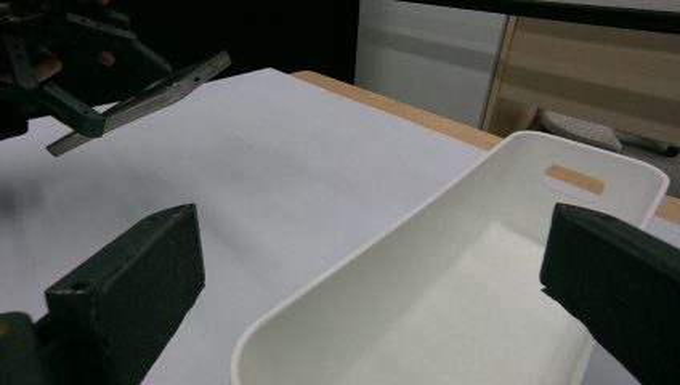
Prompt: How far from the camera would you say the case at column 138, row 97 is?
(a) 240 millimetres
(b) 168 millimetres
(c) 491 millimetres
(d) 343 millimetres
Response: a

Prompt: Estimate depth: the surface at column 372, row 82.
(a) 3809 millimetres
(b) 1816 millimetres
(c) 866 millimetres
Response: b

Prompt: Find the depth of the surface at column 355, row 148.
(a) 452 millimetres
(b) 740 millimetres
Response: a

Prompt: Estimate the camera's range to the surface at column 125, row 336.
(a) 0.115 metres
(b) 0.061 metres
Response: b

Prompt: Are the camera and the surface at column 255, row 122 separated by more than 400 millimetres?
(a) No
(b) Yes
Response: b

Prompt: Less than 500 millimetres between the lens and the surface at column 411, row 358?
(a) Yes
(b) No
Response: a

